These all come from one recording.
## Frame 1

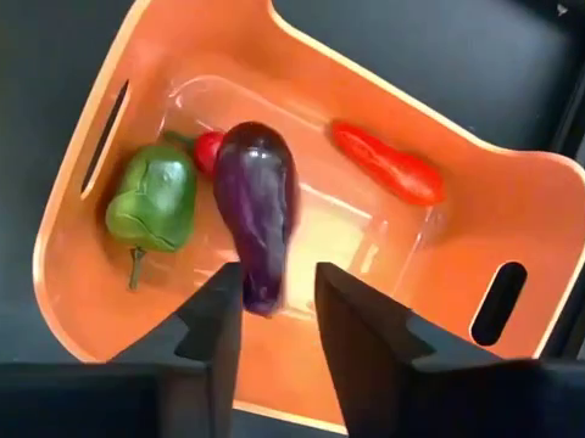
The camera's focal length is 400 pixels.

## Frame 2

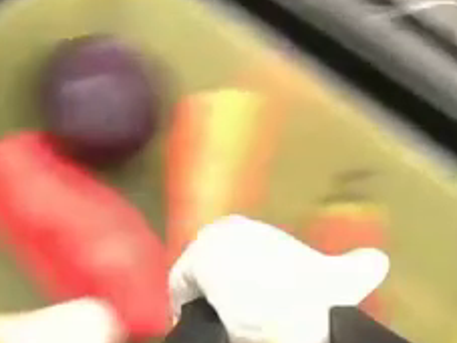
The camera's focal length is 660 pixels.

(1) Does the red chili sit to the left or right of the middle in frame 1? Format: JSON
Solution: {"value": "right"}
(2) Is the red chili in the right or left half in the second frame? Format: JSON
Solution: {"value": "left"}
